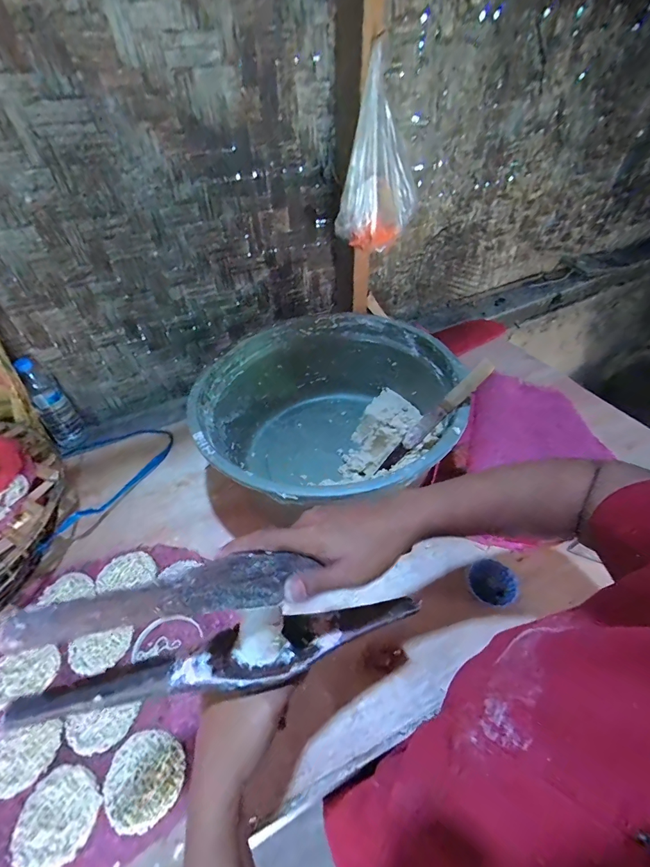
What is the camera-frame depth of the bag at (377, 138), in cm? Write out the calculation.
Edge pixels: (383, 40), (340, 238)
Real size parallel to the image plane ≈ 38.6 cm
Apparent size = √((383 − 340)² + (238 − 40)²) = 203 px
Focal length ≈ 390 px
Depth = focal length × real size / apparent size = 390 × 38.6 / 203 = 74.2 cm
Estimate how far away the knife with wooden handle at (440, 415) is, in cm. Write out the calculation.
Edge pixels: (375, 472), (491, 365)
Real size parallel to the image plane ≈ 22.2 cm
Apparent size = √((491 − 375)² + (472 − 365)²) = 158 px
Depth = focal length × real size / apparent size = 390 × 22.2 / 158 = 54.8 cm
